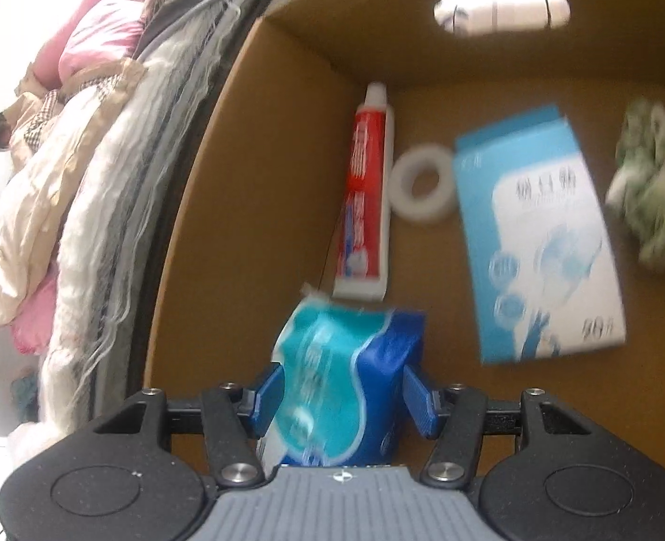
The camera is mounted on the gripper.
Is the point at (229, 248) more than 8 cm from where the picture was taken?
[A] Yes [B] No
A

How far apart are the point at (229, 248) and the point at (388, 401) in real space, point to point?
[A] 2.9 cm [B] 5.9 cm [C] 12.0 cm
C

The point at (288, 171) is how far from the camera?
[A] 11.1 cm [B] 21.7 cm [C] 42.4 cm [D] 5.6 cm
B

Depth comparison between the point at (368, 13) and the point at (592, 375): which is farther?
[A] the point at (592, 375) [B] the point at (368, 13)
B

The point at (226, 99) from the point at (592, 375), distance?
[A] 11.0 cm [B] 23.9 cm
B

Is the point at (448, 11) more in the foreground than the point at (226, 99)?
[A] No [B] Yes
B

